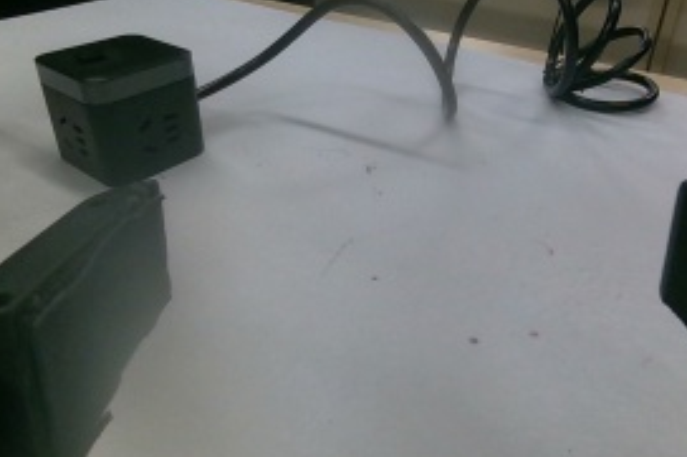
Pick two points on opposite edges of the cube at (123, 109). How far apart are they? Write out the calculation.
Actual span ≈ 7.0 cm
Endpoints: (54, 125), (195, 93)
Apparent span = √((195 − 54)² + (125 − 93)²) = 145 px
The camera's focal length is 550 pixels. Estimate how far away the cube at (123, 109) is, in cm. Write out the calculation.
Distance = focal length × actual span / apparent span = 550 × 7.0 / 145 = 26.6 cm
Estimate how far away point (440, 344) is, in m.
0.186
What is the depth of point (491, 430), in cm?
15.8
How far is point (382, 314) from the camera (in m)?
0.198
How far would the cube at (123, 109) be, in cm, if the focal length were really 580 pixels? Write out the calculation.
Distance = focal length × actual span / apparent span = 580 × 7.0 / 145 = 28.0 cm
